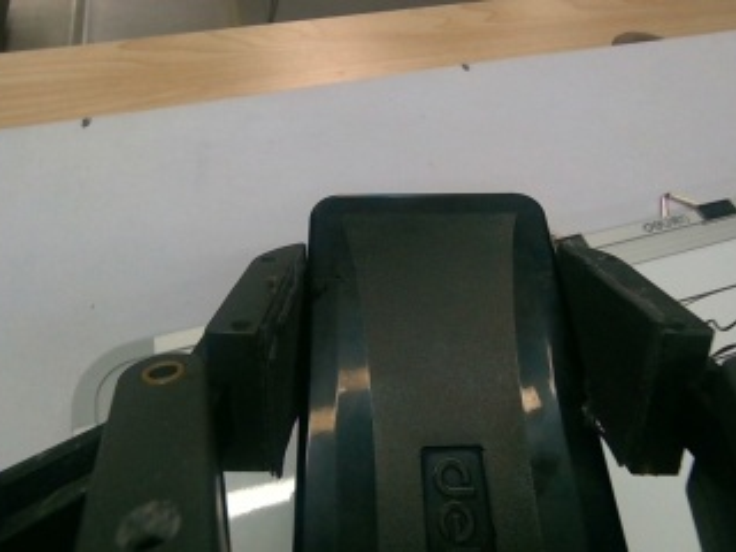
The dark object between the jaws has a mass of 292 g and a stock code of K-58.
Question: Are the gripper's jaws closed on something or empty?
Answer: They are closed on a dark object held between them.

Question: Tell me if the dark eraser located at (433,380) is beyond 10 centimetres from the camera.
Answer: Nope.

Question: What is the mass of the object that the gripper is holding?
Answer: 292 g

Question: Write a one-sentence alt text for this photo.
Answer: A black robot gripper holds a dark, rounded block with raised lettering above a pale surface with a wooden edge.

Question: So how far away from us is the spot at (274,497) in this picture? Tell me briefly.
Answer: Depth: 13.8 centimetres.

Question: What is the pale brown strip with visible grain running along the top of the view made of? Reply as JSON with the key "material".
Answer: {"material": "wood"}

